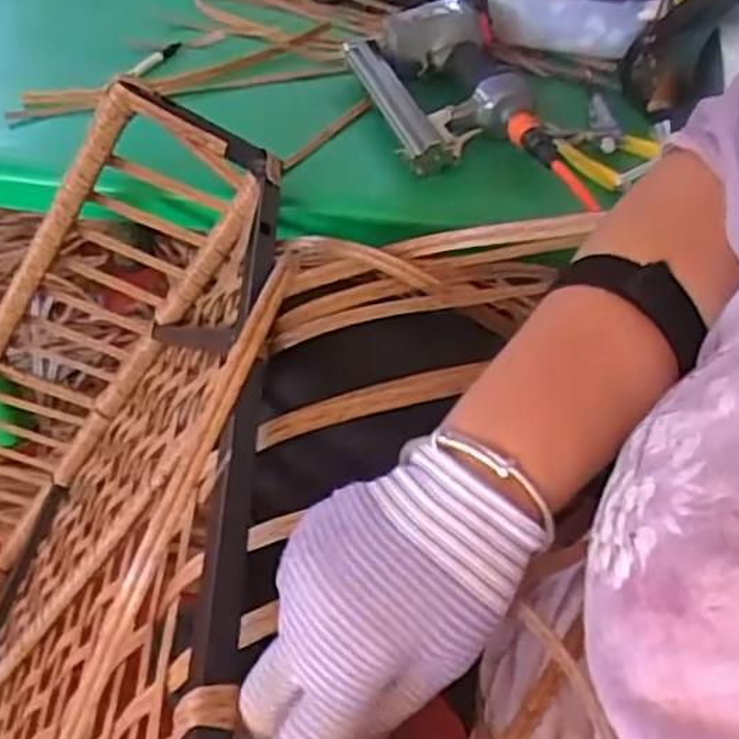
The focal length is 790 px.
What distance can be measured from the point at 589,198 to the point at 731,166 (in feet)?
0.991

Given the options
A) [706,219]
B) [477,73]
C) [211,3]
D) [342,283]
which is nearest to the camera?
[706,219]

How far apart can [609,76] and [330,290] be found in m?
0.425

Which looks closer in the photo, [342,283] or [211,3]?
[342,283]

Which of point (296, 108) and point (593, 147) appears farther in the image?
point (296, 108)

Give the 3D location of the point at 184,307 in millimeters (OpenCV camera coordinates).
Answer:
(-156, -53, 673)

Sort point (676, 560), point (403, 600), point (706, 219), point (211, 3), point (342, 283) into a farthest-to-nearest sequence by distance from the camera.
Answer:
point (211, 3), point (342, 283), point (706, 219), point (403, 600), point (676, 560)

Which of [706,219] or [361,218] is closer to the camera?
[706,219]

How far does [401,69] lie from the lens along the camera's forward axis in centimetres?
73.4

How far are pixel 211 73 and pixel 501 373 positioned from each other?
1.860ft

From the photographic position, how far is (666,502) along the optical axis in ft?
0.770

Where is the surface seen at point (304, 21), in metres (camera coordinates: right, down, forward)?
(-0.072, -0.386, 0.861)

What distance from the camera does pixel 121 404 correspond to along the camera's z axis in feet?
2.466

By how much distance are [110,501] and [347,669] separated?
420mm

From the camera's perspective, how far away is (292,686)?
0.290 m

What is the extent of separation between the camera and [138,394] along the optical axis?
0.743 metres

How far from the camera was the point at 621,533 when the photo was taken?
0.249 metres

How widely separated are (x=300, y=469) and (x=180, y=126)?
0.263 m

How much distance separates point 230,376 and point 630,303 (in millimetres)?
202

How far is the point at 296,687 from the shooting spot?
0.949ft

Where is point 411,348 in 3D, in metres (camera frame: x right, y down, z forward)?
(0.026, -0.013, 0.491)

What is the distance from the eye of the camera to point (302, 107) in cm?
78.4

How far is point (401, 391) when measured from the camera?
0.437 m
